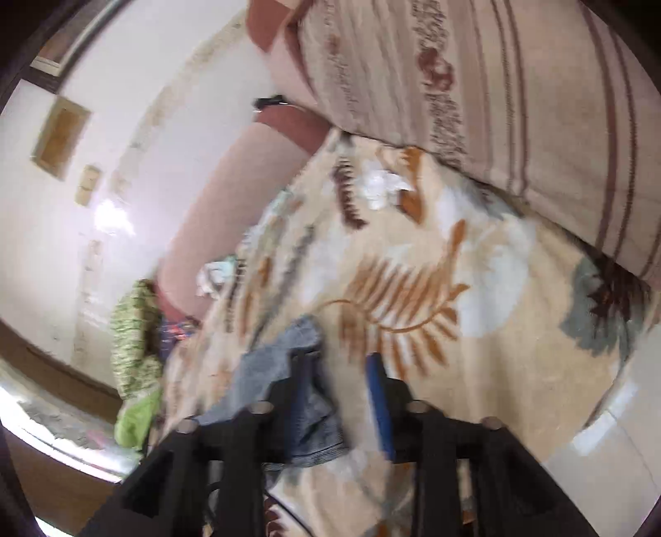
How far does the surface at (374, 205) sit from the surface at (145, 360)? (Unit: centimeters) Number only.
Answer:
94.8
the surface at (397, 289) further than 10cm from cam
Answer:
yes
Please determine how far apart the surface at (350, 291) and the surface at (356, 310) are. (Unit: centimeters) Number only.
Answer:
2.8
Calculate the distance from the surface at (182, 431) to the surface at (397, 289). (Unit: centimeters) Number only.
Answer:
21.3
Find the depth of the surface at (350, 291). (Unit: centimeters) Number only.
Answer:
28.7
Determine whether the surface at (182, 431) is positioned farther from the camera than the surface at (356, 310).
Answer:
no
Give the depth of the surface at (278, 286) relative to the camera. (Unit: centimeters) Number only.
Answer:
43.0
